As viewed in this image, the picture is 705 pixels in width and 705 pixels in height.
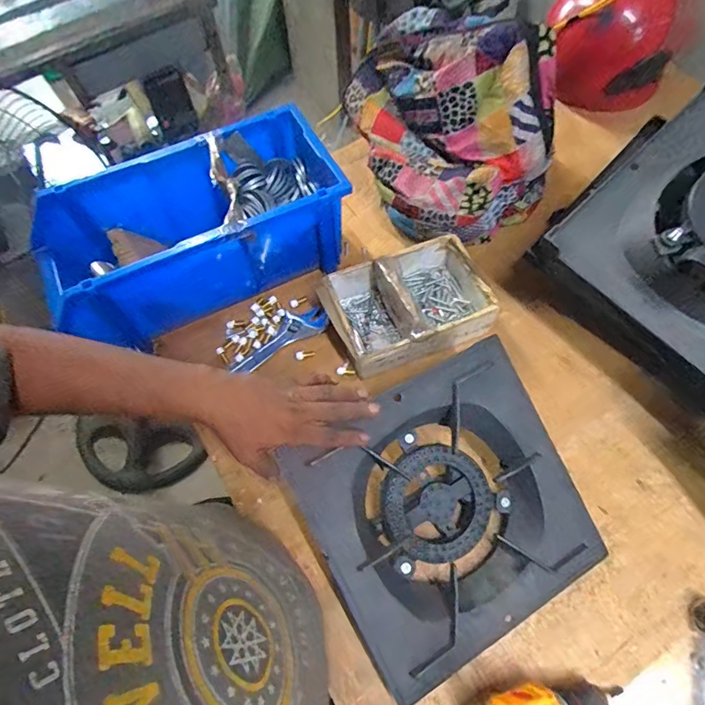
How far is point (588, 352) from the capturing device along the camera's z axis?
0.685 m

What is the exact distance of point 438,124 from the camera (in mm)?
662

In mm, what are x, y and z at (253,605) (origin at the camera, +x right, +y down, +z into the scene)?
(-70, 180, 319)

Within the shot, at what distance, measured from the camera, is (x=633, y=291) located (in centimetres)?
52.3

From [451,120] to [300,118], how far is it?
0.717 feet

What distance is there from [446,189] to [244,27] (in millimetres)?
1905

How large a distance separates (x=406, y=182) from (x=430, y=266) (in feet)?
0.455

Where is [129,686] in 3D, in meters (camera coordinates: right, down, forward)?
(-0.105, 0.157, 0.210)

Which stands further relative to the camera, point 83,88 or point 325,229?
point 83,88

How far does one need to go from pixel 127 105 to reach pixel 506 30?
154.6 centimetres

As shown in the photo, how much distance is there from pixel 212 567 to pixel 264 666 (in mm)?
70

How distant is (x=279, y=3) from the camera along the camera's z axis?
2020mm

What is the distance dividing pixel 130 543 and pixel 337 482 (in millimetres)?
242

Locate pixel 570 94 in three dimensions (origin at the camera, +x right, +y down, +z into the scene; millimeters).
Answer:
(428, -505, 878)

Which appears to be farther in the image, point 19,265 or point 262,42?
point 262,42

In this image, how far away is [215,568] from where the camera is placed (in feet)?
1.026

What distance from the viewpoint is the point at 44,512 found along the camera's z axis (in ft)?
0.769

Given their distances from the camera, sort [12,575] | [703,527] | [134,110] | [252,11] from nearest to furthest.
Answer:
[12,575] → [703,527] → [134,110] → [252,11]

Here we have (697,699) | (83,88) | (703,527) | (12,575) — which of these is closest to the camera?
(12,575)

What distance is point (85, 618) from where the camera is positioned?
209 millimetres

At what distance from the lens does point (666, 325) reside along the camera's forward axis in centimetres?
51.3

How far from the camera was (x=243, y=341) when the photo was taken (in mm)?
692
